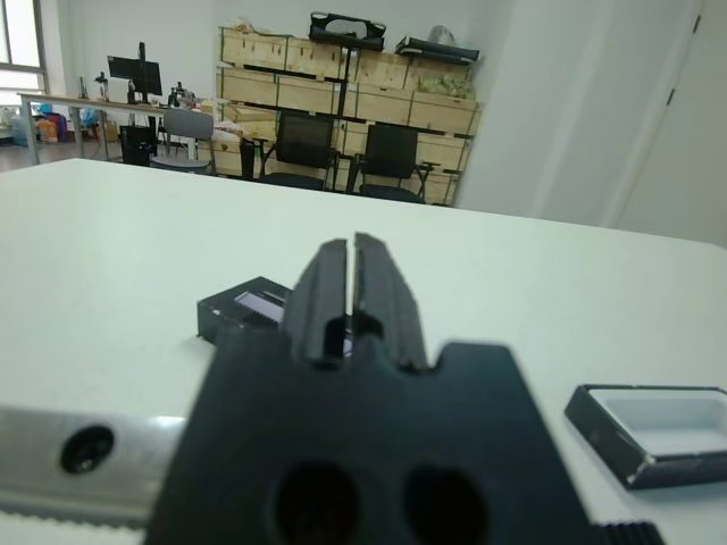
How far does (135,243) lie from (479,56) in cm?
279.7

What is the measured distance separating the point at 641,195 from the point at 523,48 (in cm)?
118.9

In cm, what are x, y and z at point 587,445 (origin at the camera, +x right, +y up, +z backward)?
(12.6, -8.9, -17.3)

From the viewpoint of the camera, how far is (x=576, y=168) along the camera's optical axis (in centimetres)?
221.8

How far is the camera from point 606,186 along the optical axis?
86.85 inches

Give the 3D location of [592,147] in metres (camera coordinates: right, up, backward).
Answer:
(1.594, 0.831, -2.154)

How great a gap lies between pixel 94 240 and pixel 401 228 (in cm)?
38.6

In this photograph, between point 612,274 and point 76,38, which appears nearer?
point 612,274

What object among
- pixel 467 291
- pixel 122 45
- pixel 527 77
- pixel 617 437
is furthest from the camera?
pixel 122 45

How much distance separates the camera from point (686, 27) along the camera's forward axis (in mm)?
1811

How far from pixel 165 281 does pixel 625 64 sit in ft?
9.189

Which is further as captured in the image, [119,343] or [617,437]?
[119,343]

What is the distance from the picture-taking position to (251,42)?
2.366m

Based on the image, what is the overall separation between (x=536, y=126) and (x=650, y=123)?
661 millimetres

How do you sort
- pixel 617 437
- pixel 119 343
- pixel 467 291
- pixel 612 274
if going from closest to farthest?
pixel 617 437 → pixel 119 343 → pixel 467 291 → pixel 612 274

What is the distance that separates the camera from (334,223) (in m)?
0.498

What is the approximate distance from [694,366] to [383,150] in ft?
7.422

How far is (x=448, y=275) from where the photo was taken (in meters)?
0.366

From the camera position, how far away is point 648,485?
15.0 centimetres

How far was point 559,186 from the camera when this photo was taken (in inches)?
89.71

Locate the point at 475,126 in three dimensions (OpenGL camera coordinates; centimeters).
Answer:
(93.2, 107.6, -242.3)

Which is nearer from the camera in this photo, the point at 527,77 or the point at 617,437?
the point at 617,437

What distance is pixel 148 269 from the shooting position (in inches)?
11.28
